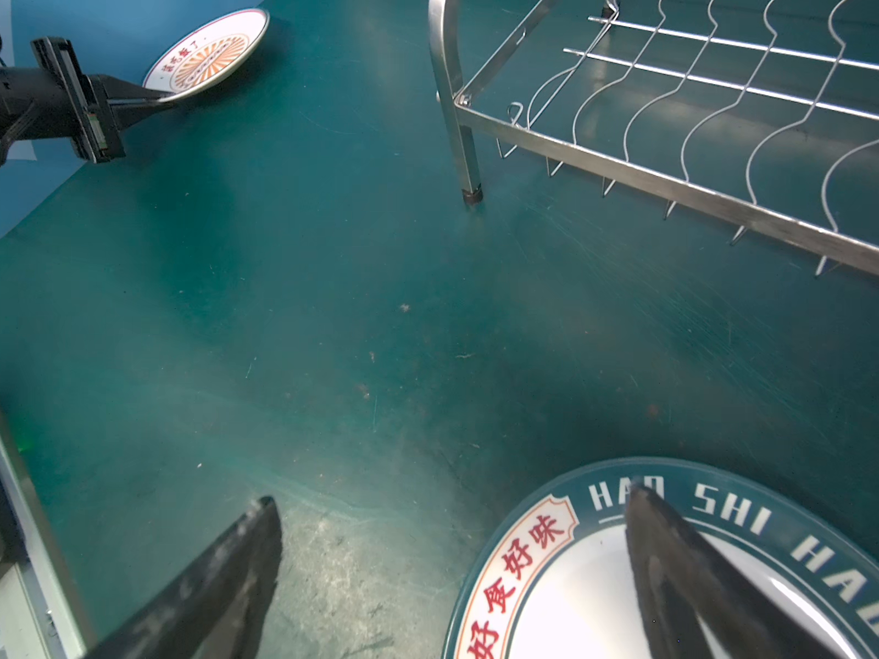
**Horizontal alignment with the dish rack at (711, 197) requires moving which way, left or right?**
Right.

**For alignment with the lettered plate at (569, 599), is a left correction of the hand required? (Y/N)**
N.

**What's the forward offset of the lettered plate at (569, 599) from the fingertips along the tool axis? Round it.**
4 centimeters.

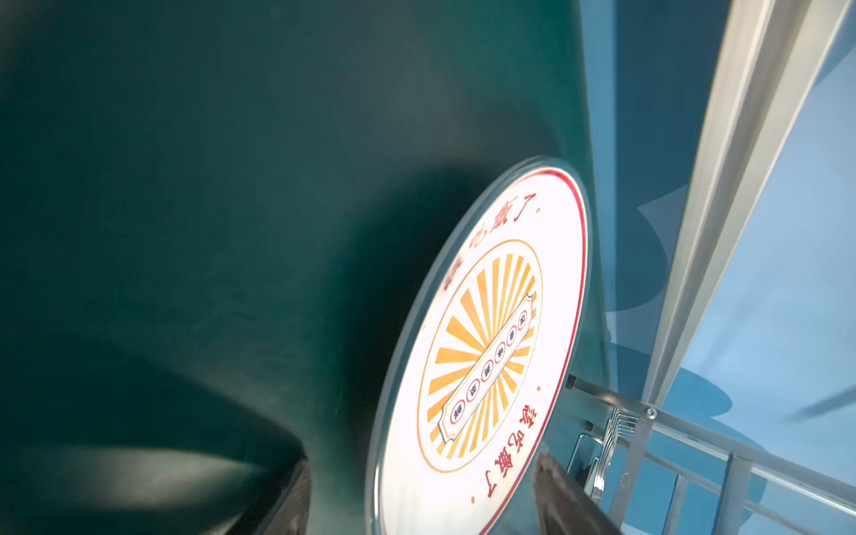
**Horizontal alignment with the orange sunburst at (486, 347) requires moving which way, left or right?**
Right.

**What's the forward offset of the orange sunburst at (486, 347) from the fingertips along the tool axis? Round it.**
7 centimeters.

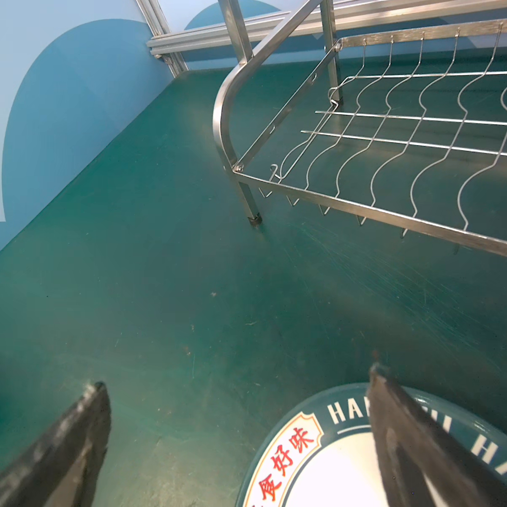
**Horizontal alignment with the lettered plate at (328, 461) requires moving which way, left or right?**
Right.

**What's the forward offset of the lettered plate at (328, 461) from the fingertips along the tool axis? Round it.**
5 centimeters.

